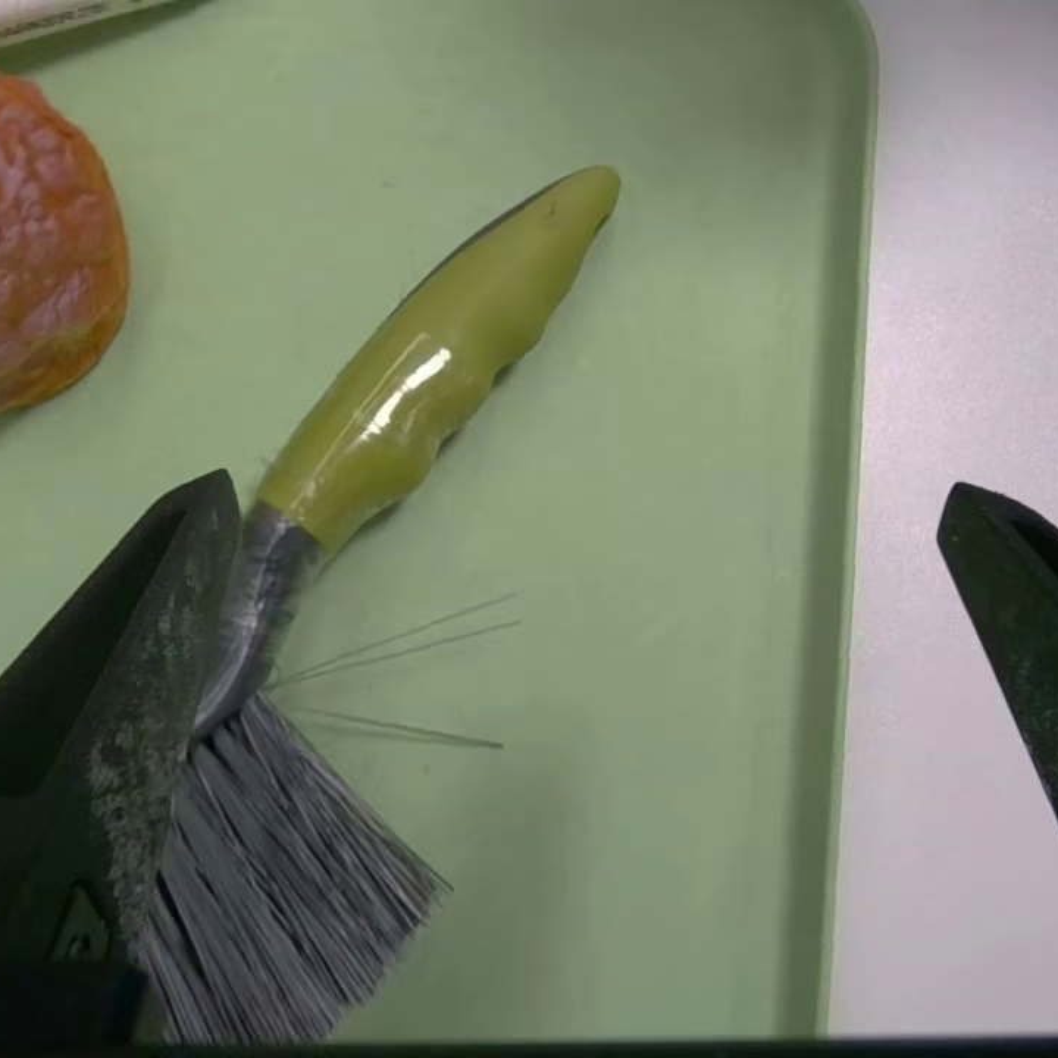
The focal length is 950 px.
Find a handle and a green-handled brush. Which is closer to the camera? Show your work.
Handle: at (462, 328), depth ≈ 20.9 cm
Green-handled brush: at (299, 894), depth ≈ 18.2 cm
Compare the depths: 18.2 < 20.9
Answer: green-handled brush
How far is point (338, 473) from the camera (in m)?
0.200
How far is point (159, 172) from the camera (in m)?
0.234
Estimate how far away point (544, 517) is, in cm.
23.3
